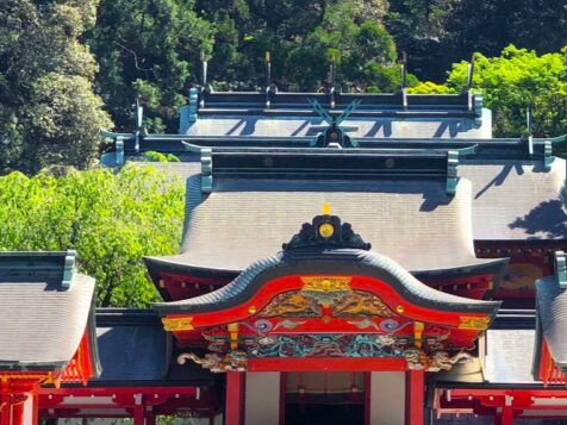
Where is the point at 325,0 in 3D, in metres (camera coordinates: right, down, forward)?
(1.63, -8.18, 65.90)

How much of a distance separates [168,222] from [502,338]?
841 cm

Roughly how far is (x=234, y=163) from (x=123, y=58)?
3113 centimetres

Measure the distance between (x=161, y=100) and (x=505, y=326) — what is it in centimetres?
3382

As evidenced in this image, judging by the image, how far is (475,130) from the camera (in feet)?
158

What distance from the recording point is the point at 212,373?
92.5 feet

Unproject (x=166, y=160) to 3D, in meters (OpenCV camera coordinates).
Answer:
(-2.99, -1.34, 43.69)

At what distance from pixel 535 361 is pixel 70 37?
30.8 meters

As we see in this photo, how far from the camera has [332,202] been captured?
31779 millimetres

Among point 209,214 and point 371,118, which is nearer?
point 209,214

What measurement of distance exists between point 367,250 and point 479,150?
17.0 m

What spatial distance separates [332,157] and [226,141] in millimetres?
13619

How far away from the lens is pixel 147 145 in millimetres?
45054

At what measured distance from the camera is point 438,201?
31733mm

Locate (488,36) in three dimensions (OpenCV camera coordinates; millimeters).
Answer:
(8311, -7126, 69086)

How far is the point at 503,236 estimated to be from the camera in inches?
1534

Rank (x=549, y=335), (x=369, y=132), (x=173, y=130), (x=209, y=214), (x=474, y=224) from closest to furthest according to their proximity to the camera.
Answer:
1. (x=549, y=335)
2. (x=209, y=214)
3. (x=474, y=224)
4. (x=369, y=132)
5. (x=173, y=130)

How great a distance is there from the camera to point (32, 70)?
175 ft

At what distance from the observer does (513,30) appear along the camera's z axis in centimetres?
6795

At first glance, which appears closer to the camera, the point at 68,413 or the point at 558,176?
the point at 68,413

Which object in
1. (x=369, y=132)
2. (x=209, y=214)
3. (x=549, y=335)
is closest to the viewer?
(x=549, y=335)

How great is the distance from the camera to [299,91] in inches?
2500
